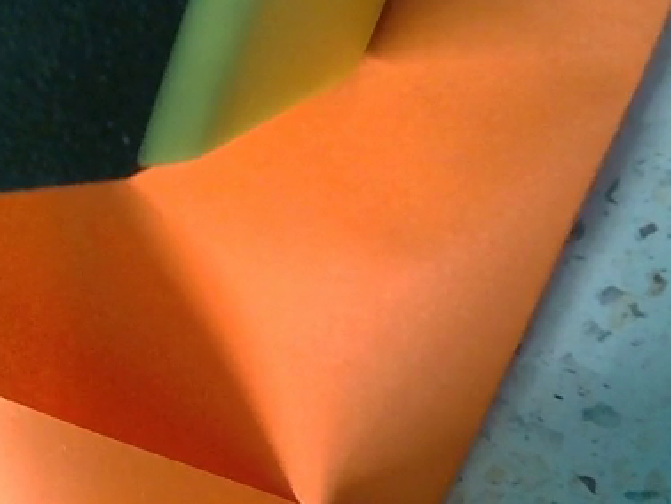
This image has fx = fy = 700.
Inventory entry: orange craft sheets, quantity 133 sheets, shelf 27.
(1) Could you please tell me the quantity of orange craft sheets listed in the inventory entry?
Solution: The inventory entry lists 133 sheets.
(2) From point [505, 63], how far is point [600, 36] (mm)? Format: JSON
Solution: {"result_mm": 10}
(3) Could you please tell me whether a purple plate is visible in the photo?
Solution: No, there isn't.
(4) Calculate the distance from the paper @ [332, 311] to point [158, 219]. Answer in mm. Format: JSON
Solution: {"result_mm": 29}
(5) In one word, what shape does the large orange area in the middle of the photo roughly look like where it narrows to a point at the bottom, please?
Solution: Triangular
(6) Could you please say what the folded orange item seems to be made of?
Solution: Paper or thin card
